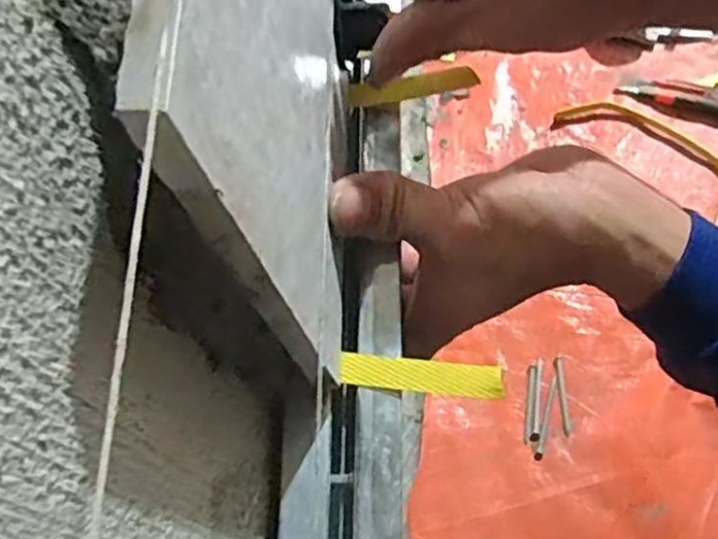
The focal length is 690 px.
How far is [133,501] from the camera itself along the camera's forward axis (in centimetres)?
15.8

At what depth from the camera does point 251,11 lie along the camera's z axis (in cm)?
18.1

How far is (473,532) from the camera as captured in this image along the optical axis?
569mm

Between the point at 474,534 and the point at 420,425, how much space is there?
112 mm

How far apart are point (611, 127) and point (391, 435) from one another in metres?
0.604

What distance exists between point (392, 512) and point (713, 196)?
614 millimetres

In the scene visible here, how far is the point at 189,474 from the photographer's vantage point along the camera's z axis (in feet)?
0.613

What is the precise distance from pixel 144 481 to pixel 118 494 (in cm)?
1.1

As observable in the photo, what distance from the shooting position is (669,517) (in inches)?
21.76

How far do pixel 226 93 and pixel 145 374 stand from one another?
6.5cm

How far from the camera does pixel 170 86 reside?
0.426 feet

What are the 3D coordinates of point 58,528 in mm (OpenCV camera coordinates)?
(-52, 47, 132)

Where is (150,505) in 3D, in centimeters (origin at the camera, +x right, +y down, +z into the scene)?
(-4.6, 5.4, 16.5)

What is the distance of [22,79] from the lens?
138 mm

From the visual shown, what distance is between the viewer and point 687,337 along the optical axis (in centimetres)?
27.1

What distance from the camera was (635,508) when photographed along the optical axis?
561 millimetres

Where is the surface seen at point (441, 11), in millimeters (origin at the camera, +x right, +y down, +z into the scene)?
(32, -93, 266)

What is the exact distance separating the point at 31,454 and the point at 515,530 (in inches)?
20.28
